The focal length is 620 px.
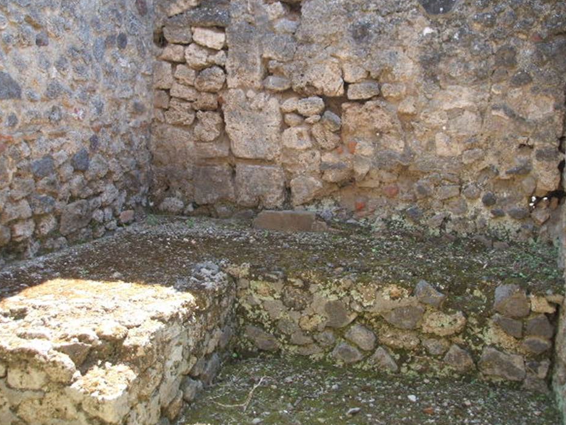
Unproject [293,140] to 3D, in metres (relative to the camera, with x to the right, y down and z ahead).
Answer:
(0.06, -0.43, 3.73)

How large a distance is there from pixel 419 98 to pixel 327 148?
1.96ft

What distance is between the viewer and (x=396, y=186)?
143 inches

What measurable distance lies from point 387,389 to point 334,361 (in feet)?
1.00

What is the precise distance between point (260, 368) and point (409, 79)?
178cm

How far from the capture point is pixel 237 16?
372cm

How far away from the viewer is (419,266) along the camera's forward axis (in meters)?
3.06

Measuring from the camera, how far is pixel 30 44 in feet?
9.47

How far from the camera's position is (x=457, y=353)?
2.84 meters

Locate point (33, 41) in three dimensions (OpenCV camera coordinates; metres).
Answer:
(-1.16, -0.80, 2.90)

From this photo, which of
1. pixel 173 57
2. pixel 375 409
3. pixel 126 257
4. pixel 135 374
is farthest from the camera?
pixel 173 57

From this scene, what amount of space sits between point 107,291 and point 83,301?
0.54 ft

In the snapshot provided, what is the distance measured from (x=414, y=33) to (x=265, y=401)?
6.95 feet

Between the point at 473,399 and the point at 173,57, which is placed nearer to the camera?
the point at 473,399

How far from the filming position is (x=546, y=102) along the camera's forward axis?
3.28 meters

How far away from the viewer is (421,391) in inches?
109

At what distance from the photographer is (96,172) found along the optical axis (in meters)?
3.44

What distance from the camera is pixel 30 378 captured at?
2.16 meters

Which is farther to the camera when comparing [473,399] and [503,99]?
[503,99]

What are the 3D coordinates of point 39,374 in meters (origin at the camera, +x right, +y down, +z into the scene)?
(-0.84, 0.56, 2.14)

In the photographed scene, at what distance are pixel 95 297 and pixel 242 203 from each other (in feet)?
4.87

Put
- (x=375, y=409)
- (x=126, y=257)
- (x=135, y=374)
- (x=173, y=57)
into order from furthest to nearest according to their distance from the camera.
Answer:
(x=173, y=57) > (x=126, y=257) > (x=375, y=409) > (x=135, y=374)
